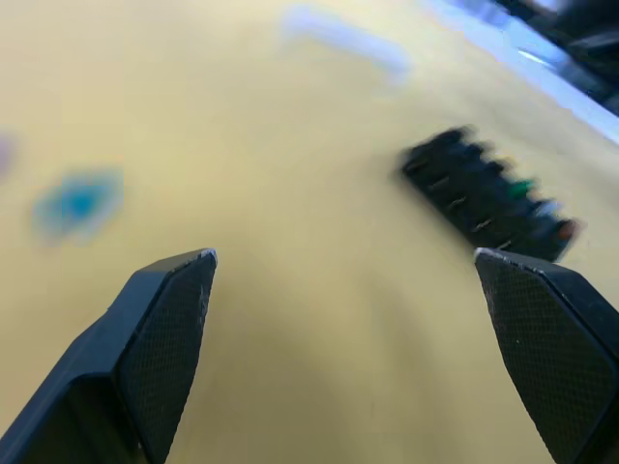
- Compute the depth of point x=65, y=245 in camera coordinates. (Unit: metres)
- The distance between the camera and point x=65, y=245 comes out to 0.124 m.
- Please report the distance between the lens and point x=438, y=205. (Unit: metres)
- The distance between the lens and point x=438, y=205 is 0.198 m.
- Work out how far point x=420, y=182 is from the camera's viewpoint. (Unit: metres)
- Point x=420, y=182 sits 0.204 m from the camera.
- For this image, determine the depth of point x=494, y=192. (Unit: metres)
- Looking through the camera, point x=494, y=192 is about 0.192 m away.
